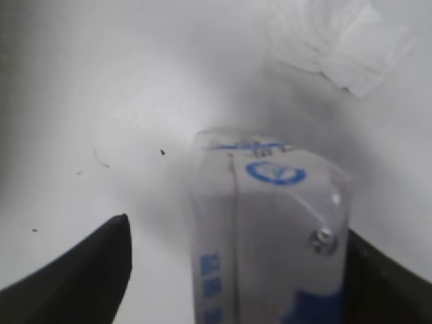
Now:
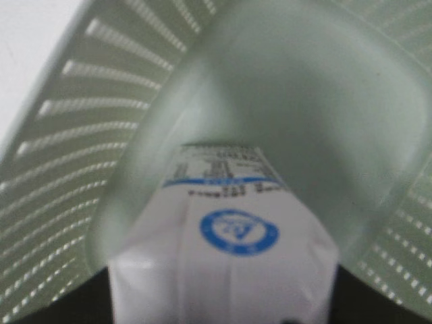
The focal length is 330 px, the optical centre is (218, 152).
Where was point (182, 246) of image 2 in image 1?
moved
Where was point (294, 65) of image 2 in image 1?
out of view
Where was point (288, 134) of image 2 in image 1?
out of view
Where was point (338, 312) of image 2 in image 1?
on the gripper
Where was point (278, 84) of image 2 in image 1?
out of view
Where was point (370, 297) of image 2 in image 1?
on the gripper
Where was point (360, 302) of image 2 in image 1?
on the gripper
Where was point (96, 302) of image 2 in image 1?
on the gripper
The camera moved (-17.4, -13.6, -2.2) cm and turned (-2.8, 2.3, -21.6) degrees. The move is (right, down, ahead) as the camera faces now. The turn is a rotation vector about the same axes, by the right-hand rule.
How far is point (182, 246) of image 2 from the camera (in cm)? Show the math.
Same point in image 1: it moved, so can't triangulate
Depth ≈ 6.4 cm
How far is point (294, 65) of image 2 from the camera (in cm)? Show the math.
Same point in image 1: out of view, so can't triangulate
Depth ≈ 15.8 cm
